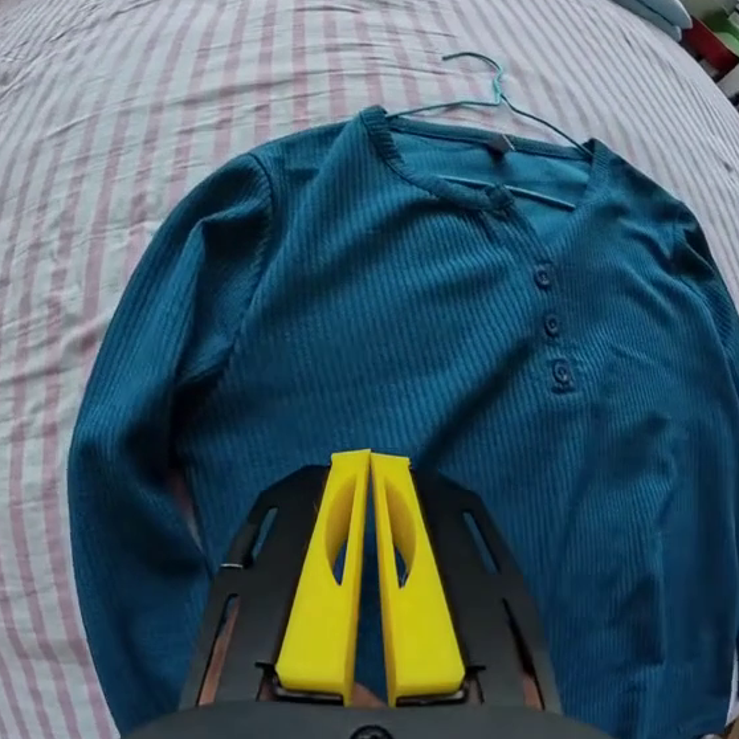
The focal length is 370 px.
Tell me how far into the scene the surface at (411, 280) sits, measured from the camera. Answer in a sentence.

I'd say 11.8 inches.

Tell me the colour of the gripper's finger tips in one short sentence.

The gripper's finger tips are yellow.

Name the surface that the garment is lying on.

A striped bedsheet

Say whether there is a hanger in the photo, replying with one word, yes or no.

Yes

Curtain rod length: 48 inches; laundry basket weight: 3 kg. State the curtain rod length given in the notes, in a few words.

48 inches

